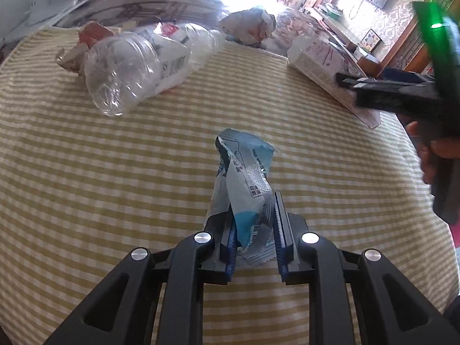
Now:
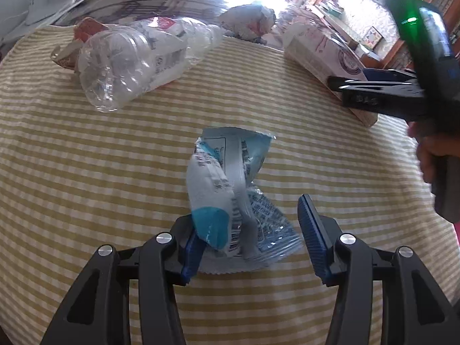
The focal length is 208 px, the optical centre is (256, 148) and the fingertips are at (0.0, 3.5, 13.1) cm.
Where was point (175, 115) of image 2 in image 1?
[180, 119]
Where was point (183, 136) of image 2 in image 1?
[187, 140]
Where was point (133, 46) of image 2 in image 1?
[140, 53]
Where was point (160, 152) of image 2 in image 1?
[165, 155]
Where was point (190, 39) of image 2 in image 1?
[193, 44]
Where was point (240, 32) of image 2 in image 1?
[241, 37]
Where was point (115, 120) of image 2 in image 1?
[120, 123]
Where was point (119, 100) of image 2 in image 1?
[126, 105]
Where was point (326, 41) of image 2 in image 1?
[332, 53]
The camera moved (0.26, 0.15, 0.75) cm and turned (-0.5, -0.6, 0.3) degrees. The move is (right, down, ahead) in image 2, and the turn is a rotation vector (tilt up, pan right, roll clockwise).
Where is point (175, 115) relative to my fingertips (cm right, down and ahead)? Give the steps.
Match in image 1: (180, 119)
Lens distortion: small
Without the rotation = (180, 119) rotated by (0.5, 0.6, -0.3) degrees = (182, 118)
Shift in x = 182 - 175 = 7 px, too small to triangulate
Depth: about 15.9 cm
Right of the camera: about -6.6 cm
Down from the camera: about -2.7 cm
From the fingertips = (right, down, depth) - fingertips = (-6.6, -2.7, 15.9) - (0.0, 3.5, 13.1) = (-6.6, -6.2, 2.8) cm
If I closed now, would that point be between the fingertips? no
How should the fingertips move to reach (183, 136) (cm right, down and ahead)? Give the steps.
Match in image 1: (187, 140)
Lens distortion: small
Without the rotation = (187, 140) rotated by (0.5, 0.6, -0.3) degrees = (189, 139)
Shift in x = 189 - 183 = 6 px, too small to triangulate
Depth: about 15.0 cm
Right of the camera: about -5.5 cm
Down from the camera: about -0.9 cm
From the fingertips = (right, down, depth) - fingertips = (-5.5, -0.9, 15.0) - (0.0, 3.5, 13.1) = (-5.5, -4.4, 1.9) cm
If I closed now, would that point be between the fingertips? no
